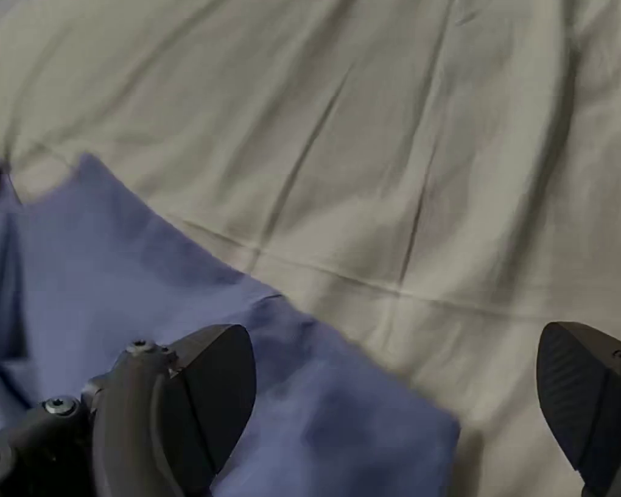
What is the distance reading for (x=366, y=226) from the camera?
0.161m

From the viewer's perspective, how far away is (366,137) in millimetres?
178

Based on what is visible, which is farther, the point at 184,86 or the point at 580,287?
the point at 184,86

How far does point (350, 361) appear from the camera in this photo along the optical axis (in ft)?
0.458

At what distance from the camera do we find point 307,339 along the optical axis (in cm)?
14.7

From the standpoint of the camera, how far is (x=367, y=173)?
171 mm

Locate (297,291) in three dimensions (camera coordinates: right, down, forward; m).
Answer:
(-0.006, 0.019, 0.158)

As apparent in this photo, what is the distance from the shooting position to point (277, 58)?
0.711 ft

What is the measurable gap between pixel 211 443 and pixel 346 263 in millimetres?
94

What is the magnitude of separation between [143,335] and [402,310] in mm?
167

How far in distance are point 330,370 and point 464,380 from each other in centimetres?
5.5

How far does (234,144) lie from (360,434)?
0.531 ft

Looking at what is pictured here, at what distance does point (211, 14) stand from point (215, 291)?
0.241m

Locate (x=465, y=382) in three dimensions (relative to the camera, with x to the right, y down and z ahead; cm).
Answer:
(6.0, 5.9, 12.9)

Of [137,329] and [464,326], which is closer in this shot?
[464,326]

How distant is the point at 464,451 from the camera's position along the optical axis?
0.120m

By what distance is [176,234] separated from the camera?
0.588ft

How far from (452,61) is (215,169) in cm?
16.4

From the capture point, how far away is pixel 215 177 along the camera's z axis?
0.189 meters

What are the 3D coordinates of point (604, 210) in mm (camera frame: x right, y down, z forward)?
(151, -13, 134)
